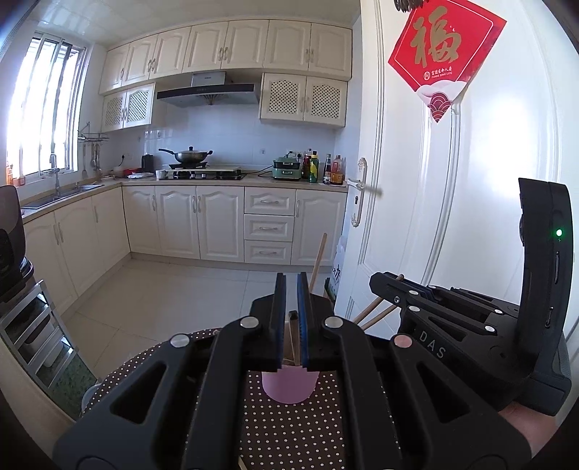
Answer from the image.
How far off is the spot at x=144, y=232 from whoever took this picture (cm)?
172.5 centimeters
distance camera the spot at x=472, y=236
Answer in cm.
31.5 centimeters
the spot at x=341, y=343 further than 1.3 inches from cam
Yes
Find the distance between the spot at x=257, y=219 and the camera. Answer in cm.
174.6 centimeters
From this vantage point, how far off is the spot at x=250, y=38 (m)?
1.388 meters
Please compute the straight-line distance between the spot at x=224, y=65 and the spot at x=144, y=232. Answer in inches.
63.5 inches
